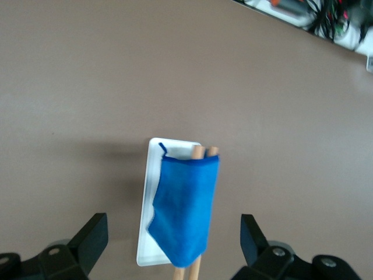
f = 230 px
I need the actual distance from the towel @ <186, 212> to the rods @ <198, 152>, not the on-screen one. Answer in centimetres. A rough figure will do. Write numbers in words.
eight centimetres

depth of point <166, 89>
Answer in centimetres. A rough figure will do. Write numbers in words.
forty-three centimetres

Guess how far the towel @ <186, 212> is from the lens. Answer in centimetres. A rough figure will do. Write numbers in words.
thirty-one centimetres

Which one is more in the foreground, point <283, 46> or the rods @ <198, 152>?
the rods @ <198, 152>

Ranking point <313, 270> and point <204, 118> by distance from the camera, which comes out farther?
point <204, 118>

From this vantage point, how far off is point <275, 16> in centimetres? A rough figure will do. Write numbers in words.
fifty-three centimetres

Depth reading at point <113, 170> in centimetres? A rough figure will do. Write numbers in words.
forty centimetres

i need the depth for point <261, 25>
Answer in centimetres. A rough figure will do. Write numbers in words.
fifty-two centimetres

